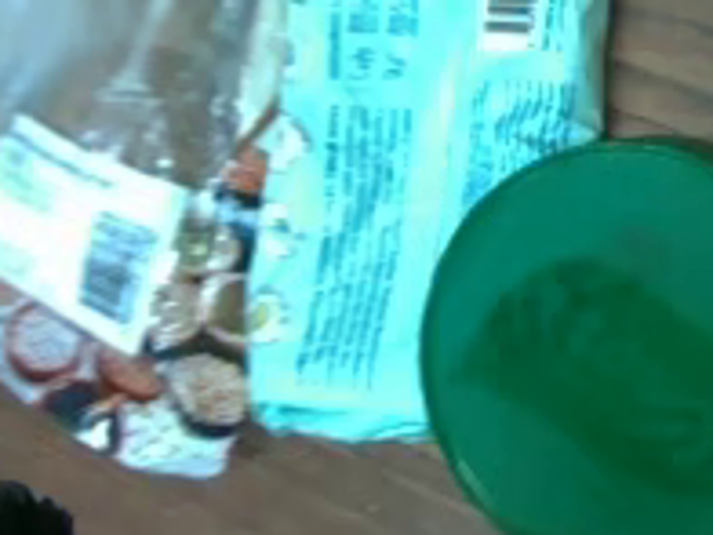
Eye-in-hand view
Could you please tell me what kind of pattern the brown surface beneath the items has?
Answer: Wood grain
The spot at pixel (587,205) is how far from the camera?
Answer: approximately 17.2 centimeters
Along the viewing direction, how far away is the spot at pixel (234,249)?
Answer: approximately 27.8 centimeters
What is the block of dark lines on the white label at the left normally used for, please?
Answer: Scanning to identify the product
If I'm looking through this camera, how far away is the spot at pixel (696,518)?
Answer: approximately 16.9 centimeters
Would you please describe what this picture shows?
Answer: A blurry close-up view shows a clear plastic bag with a white label, a light turquoise packet with printed text, and a round green object on a brown surface.
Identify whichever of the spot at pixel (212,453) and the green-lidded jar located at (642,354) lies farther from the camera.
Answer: the spot at pixel (212,453)
